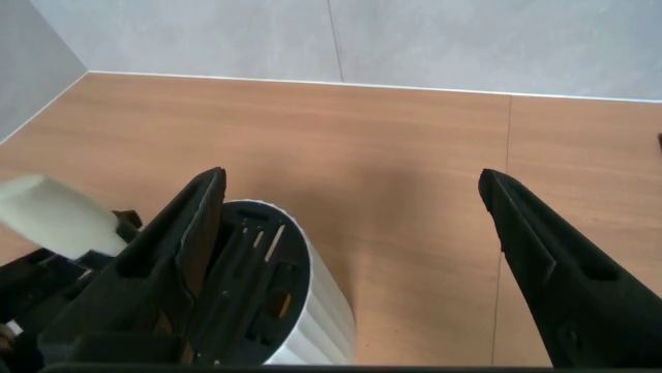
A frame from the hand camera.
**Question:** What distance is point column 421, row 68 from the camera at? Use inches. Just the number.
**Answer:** 24.7

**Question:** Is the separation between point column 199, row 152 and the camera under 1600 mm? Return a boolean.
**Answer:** True

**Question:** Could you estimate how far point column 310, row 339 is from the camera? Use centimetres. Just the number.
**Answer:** 24.9

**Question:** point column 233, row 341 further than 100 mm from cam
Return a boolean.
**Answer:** True

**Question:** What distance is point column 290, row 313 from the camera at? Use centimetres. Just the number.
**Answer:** 23.1

